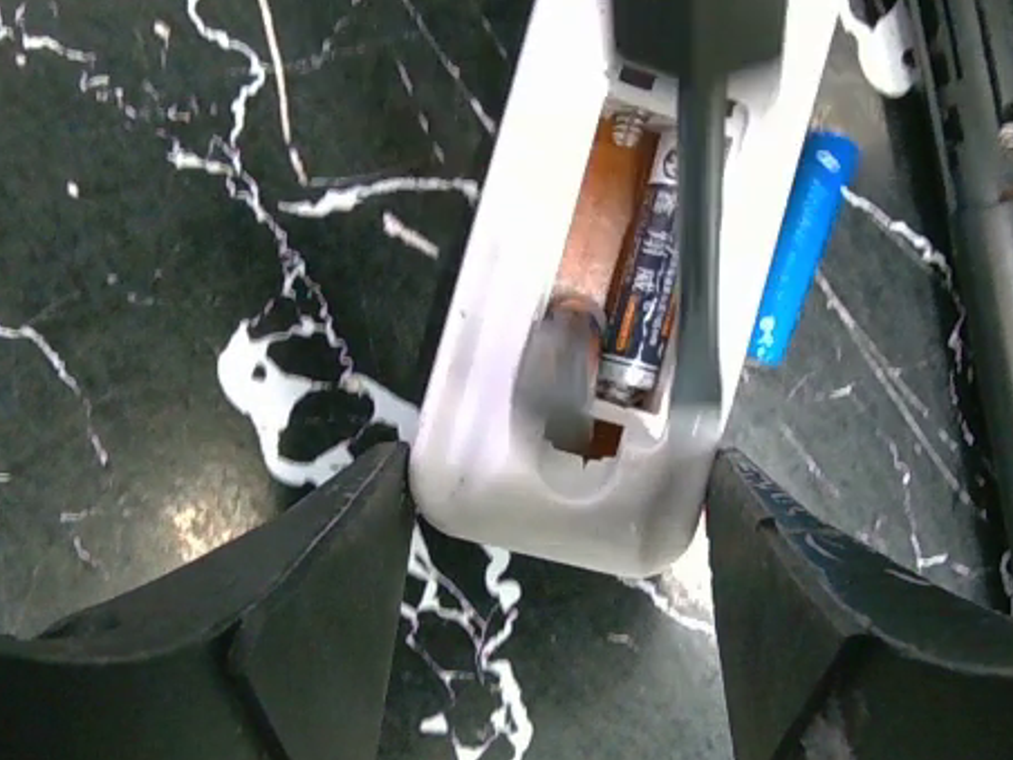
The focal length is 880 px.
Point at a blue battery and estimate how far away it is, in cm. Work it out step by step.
Pixel: (828, 155)
Edge pixels: (771, 363), (836, 135)
Span in pixels = √((836 − 771)² + (363 − 135)²) = 237 px
Real span ≈ 4.2 cm
Distance = focal length × real span / span in pixels = 880 × 4.2 / 237 = 15.6 cm
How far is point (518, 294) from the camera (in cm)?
13.3
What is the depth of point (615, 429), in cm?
13.7
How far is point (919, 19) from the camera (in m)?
0.159
